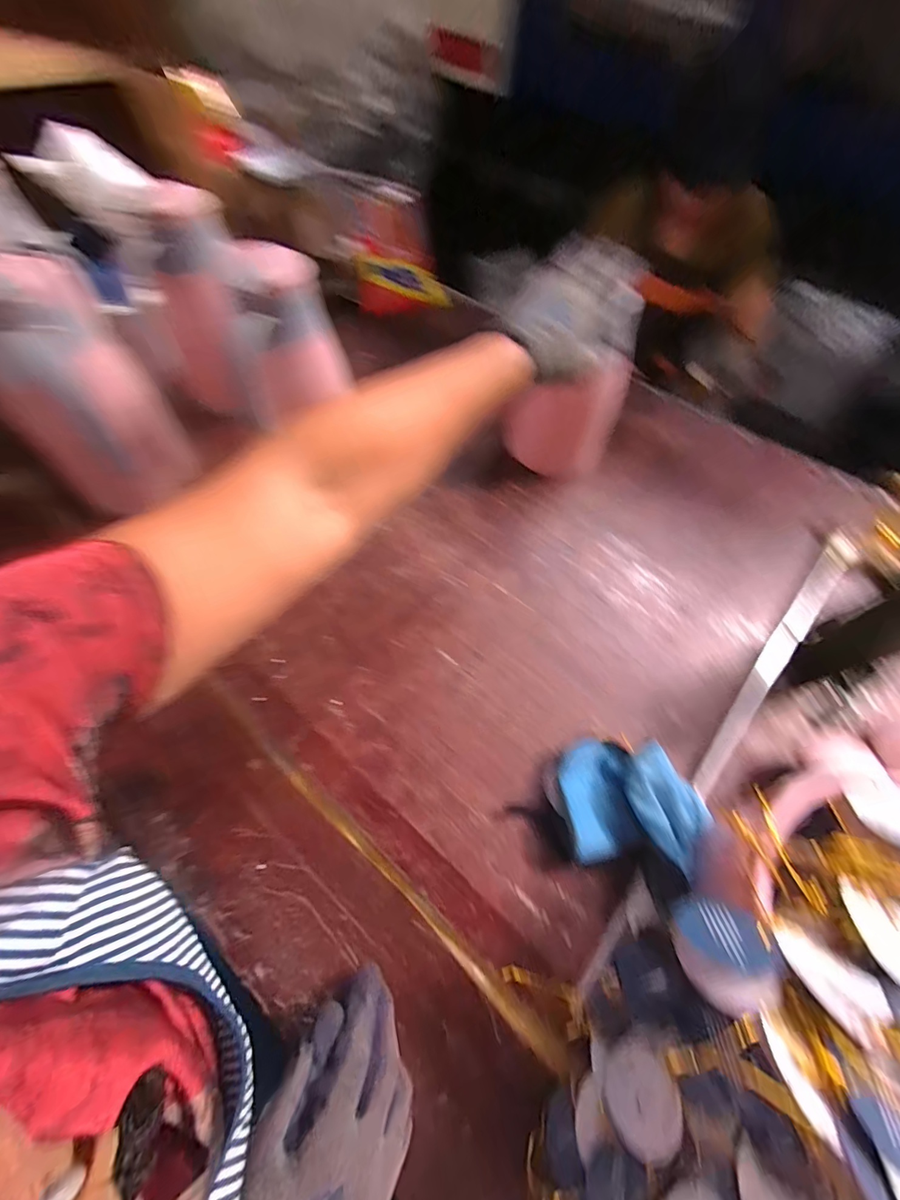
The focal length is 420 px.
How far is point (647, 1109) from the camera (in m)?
0.297
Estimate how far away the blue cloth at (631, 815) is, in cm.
40.0
